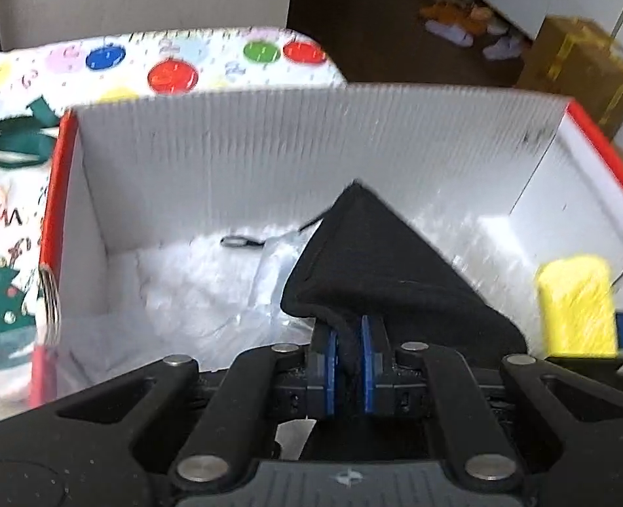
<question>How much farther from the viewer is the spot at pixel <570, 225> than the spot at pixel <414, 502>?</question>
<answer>220 millimeters.</answer>
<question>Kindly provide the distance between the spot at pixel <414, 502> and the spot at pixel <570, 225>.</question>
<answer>269 millimeters.</answer>
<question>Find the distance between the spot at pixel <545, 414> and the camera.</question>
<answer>71 millimeters.</answer>
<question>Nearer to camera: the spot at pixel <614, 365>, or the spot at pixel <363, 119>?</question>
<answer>The spot at pixel <614, 365>.</answer>
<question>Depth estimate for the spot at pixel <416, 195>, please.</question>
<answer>298 millimeters.</answer>
